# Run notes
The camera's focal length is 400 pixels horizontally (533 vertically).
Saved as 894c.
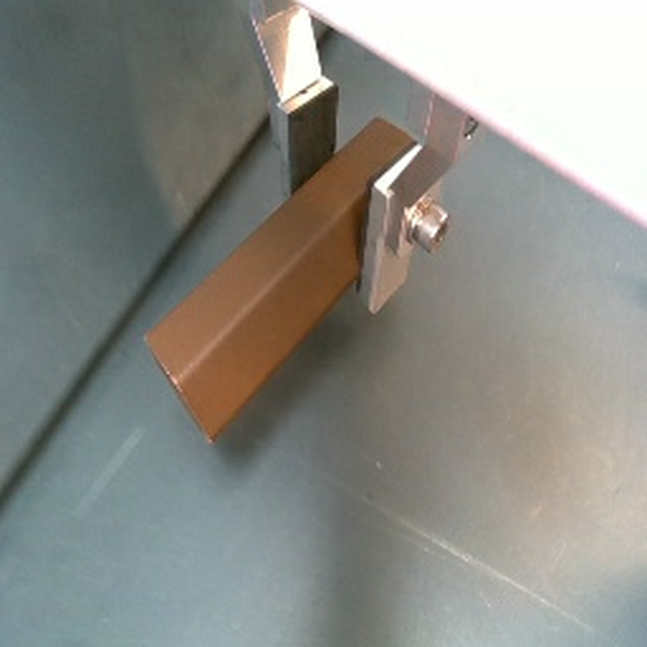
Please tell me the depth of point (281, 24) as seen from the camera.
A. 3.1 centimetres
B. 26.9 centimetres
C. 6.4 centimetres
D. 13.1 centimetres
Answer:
D
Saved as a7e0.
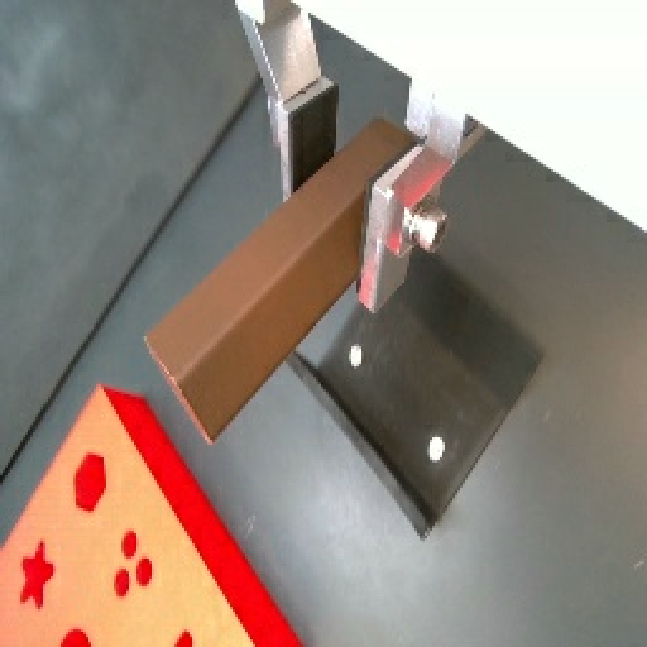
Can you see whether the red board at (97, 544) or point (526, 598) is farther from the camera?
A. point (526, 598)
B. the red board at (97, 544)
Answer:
B
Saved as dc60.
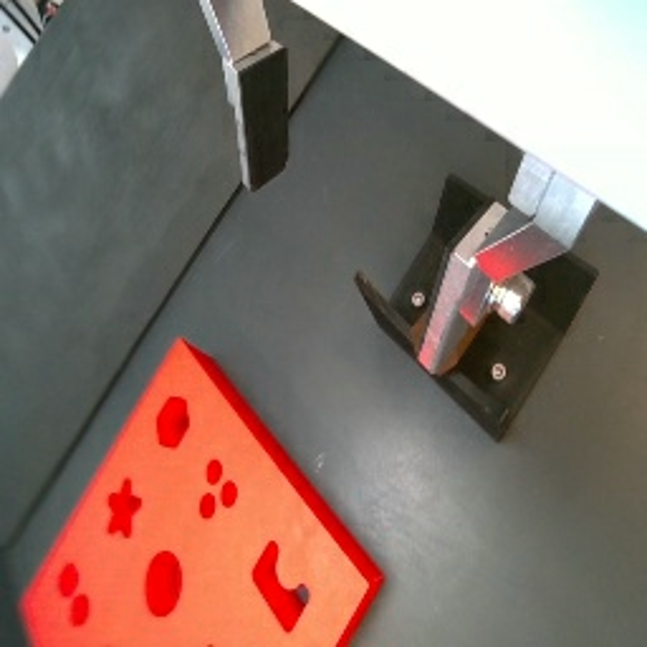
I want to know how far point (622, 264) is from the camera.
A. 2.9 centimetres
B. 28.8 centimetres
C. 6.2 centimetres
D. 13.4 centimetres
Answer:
B
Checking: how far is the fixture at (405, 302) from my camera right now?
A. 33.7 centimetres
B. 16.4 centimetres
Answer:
A
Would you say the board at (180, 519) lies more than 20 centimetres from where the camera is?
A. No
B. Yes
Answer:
B
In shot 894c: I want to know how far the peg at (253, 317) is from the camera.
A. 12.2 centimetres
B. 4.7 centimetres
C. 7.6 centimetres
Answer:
A
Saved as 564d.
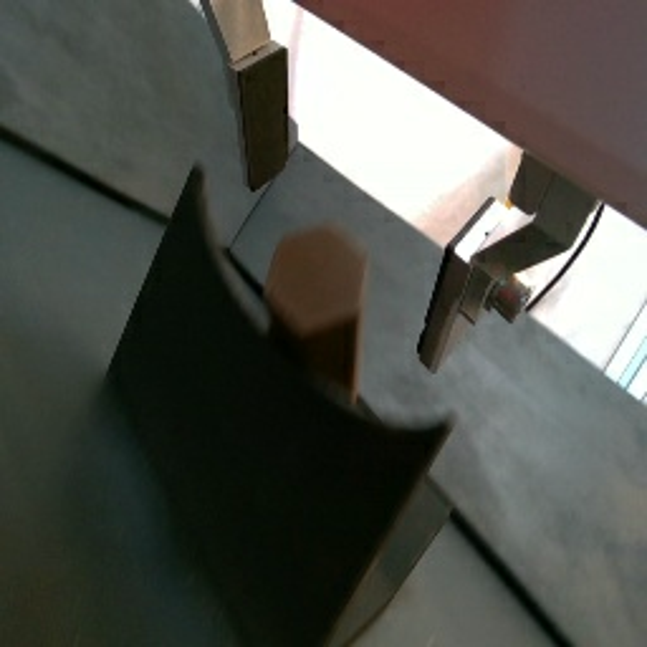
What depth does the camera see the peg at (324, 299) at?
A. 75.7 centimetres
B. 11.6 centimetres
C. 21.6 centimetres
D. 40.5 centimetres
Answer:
B
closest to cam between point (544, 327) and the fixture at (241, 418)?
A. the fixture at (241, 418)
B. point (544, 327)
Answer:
A
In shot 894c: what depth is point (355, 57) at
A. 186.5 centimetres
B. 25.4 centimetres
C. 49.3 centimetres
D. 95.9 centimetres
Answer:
B
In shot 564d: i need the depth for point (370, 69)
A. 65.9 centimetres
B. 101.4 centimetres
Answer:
A
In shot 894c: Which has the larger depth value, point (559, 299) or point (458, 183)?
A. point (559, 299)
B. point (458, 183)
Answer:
B
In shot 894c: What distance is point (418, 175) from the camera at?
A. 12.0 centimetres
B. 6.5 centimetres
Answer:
A
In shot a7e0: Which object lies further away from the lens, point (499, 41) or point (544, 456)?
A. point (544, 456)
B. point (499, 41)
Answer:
A
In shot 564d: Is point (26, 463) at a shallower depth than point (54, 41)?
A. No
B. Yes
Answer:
B
